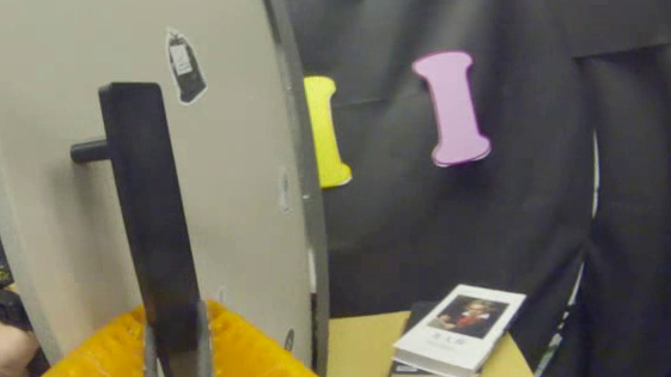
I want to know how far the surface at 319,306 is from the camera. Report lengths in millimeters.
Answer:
Estimated at 512 mm.
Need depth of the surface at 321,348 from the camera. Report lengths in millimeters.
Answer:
Depth: 521 mm.
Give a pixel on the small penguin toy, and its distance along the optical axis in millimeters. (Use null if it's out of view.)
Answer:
null
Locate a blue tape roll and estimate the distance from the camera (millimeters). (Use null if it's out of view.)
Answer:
null
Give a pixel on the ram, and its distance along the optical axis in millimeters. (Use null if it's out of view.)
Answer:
null
